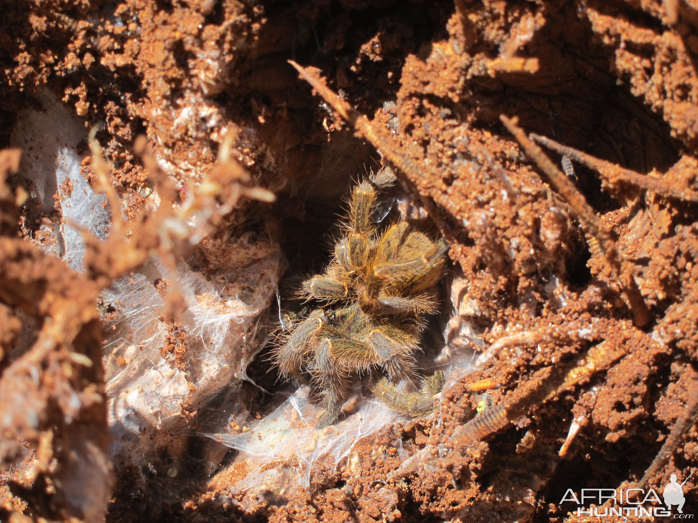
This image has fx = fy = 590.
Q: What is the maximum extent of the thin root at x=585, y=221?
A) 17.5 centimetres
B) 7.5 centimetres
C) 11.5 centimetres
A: B
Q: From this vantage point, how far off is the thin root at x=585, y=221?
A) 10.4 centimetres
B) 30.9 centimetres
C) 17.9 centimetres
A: C
